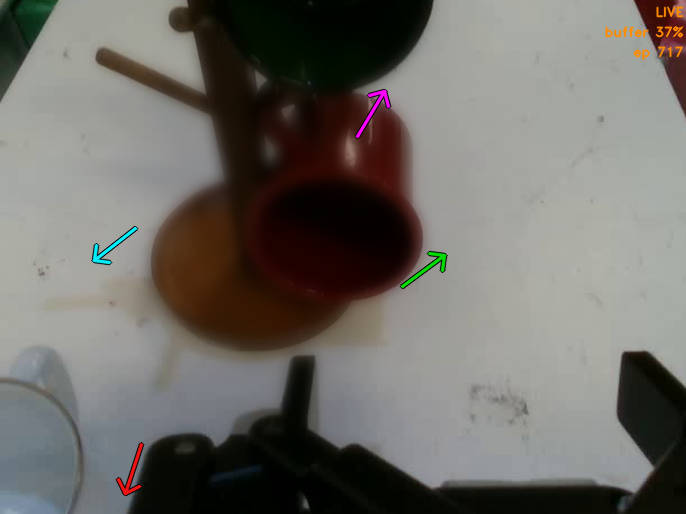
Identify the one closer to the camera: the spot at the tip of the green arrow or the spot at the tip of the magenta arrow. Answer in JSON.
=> {"result": "spot at the tip of the green arrow"}
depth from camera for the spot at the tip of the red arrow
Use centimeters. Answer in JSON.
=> {"result_cm": 38.1}
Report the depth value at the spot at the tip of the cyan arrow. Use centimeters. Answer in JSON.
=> {"result_cm": 49.2}
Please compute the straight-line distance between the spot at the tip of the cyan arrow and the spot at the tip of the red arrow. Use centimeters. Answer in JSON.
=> {"result_cm": 18.0}
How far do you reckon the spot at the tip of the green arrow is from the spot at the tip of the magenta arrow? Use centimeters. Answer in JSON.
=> {"result_cm": 19.6}
